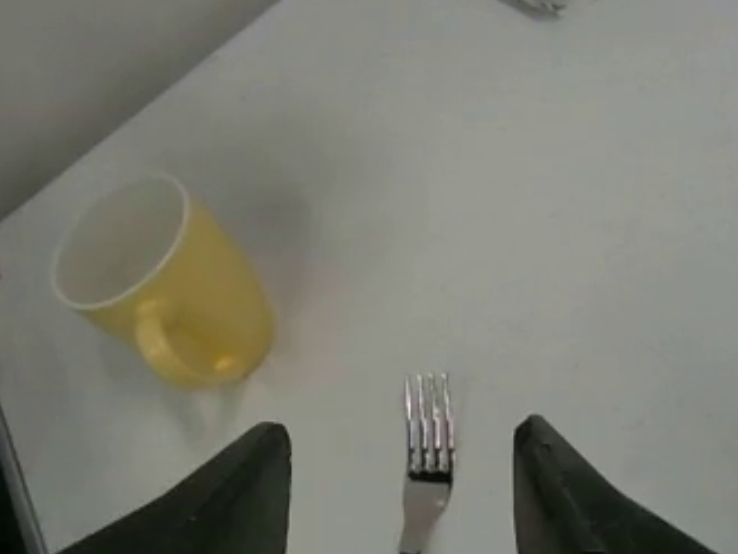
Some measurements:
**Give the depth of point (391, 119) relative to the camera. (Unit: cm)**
About 55.8 centimeters.

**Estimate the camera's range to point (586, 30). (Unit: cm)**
Depth: 52.5 centimeters.

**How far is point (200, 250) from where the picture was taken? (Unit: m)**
0.430 meters or so.

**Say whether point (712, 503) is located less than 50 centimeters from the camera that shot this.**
yep

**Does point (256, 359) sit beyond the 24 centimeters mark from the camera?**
yep

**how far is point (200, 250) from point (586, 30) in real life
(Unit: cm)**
Looks like 26.5 centimeters.

